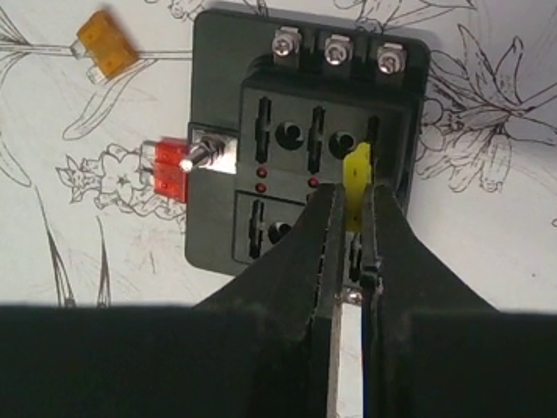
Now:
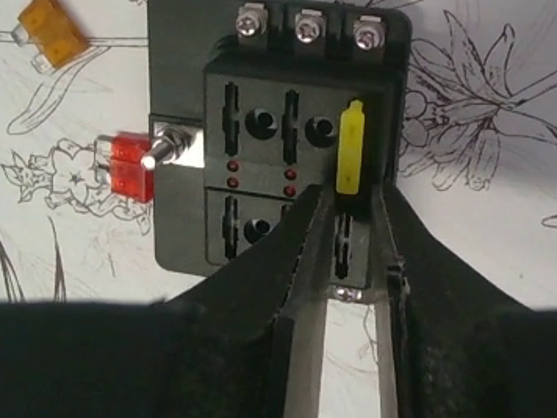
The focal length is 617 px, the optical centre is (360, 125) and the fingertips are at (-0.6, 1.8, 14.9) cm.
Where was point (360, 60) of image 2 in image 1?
[382, 82]
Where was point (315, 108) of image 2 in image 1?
[339, 124]
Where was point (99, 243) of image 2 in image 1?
[141, 241]
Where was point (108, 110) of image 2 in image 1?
[153, 117]
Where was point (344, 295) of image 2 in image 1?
[357, 298]
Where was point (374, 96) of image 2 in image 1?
[393, 114]
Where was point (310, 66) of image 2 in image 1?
[337, 86]
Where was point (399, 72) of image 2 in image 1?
[417, 95]
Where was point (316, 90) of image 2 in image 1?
[341, 107]
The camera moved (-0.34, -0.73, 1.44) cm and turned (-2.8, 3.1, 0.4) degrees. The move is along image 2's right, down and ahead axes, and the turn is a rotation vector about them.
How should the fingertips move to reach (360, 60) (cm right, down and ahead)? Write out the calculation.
Match in image 1: (382, 82)
Lens distortion: small
Corrected for the turn = (382, 82) rotated by (2.8, -3.1, -0.4) degrees = (348, 52)
Shift in x = 348 - 360 = -12 px
Pixels from centre = 348 - 360 = -12 px
Depth = (focal length * move right - pixels from centre * move ahead) / shift = (617 * (-0.34) - (-12) * 1.44) / (-12) = (-209.78 - (-17.28)) / (-12) = -192.5 / (-12) = 16.0 cm
Right of the camera = (x - centre x) * depth / focal length = (360 - 360) * 16.0 / 617 = 0.0 cm
Down from the camera = (y - centre y) * depth / focal length = (60 - 125) * 16.0 / 617 = -1.7 cm
Offset = (right, down, depth) - fingertips = (0.0, -1.7, 16.0) - (-0.6, 1.8, 14.9) = (0.6, -3.5, 1.1) cm
Would closing now pinch that exact spot? no
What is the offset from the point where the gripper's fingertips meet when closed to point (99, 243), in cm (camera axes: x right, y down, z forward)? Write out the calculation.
Match in image 1: (141, 241)
Lens distortion: small
Corrected for the turn = (141, 241) rotated by (2.8, -3.1, -0.4) degrees = (105, 214)
Shift in y = 214 - 243 = -29 px
Pixels from centre = 214 - 125 = 89 px
Depth = (focal length * move down - pixels from centre * move ahead) / shift = (617 * (-0.73) - 89 * 1.44) / (-29) = (-450.41 - 128.16) / (-29) = -578.57 / (-29) = 20.0 cm
Right of the camera = (x - centre x) * depth / focal length = (99 - 360) * 20.0 / 617 = -8.5 cm
Down from the camera = (y - centre y) * depth / focal length = (243 - 125) * 20.0 / 617 = 3.8 cm
Offset = (right, down, depth) - fingertips = (-8.5, 3.8, 20.0) - (-0.6, 1.8, 14.9) = (-7.9, 2.0, 5.1) cm
Would closing now pinch that exact spot? no
